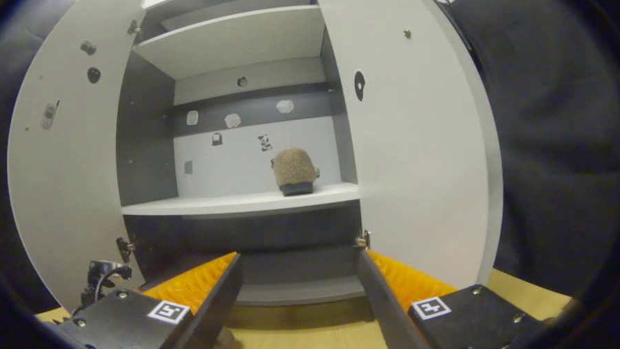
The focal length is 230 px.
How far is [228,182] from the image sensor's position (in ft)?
1.985

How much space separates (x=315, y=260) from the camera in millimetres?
477

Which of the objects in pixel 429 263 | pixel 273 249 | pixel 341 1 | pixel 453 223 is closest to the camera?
pixel 453 223

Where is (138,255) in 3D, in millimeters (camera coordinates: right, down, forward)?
(-367, 207, 343)

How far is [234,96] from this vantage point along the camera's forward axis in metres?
0.601

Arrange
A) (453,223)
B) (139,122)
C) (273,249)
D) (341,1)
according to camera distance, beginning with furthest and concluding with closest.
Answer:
(273,249), (139,122), (341,1), (453,223)

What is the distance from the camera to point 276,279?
0.398 m

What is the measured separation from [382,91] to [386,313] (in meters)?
0.216

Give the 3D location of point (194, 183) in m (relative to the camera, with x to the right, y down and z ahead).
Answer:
(-0.346, 0.034, 0.601)

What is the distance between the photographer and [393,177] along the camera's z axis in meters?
0.221

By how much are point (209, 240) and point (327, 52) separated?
2.196 ft

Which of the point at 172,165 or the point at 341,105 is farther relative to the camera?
the point at 172,165

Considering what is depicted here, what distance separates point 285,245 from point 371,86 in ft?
1.677

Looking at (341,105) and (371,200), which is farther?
(341,105)

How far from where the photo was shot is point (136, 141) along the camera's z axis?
0.410 meters

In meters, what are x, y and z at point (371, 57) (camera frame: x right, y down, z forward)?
(0.071, -0.146, 0.208)

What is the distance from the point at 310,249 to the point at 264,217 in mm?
158

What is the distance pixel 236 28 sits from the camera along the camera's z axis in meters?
0.400

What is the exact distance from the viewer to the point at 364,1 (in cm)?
16.8

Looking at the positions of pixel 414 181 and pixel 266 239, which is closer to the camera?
pixel 414 181

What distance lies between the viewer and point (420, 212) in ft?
0.568

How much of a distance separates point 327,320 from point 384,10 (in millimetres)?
577

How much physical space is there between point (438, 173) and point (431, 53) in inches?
3.78
